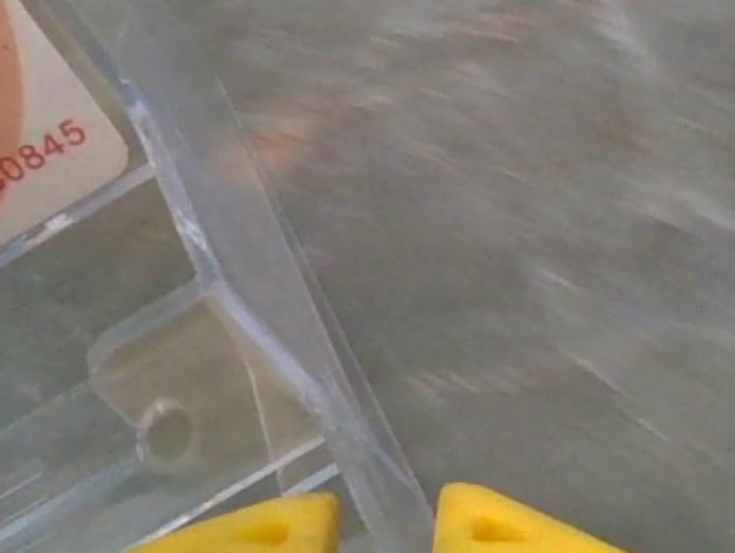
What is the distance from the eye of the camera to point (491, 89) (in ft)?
0.44

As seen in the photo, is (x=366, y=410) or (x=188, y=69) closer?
(x=366, y=410)

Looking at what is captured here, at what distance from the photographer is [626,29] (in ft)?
0.44

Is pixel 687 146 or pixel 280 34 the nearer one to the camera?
pixel 687 146

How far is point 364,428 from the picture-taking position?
0.398 feet

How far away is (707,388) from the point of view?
0.11 m

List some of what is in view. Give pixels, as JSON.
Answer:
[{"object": "clear tray", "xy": [251, 285]}]

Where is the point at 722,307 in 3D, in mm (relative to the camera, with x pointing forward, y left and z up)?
(115, -48, -4)

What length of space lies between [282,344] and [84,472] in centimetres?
3.4

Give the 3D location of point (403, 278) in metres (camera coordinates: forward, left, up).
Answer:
(0.128, -0.005, 0.000)

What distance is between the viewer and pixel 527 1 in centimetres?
13.9

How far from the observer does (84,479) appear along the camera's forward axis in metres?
0.13

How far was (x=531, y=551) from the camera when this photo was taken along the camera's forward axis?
0.08 metres

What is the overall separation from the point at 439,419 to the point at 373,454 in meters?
0.01

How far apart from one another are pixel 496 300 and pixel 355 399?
0.02 metres

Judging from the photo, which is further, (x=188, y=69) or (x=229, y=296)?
(x=188, y=69)

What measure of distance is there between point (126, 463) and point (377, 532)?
3.8cm

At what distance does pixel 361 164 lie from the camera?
5.38 inches
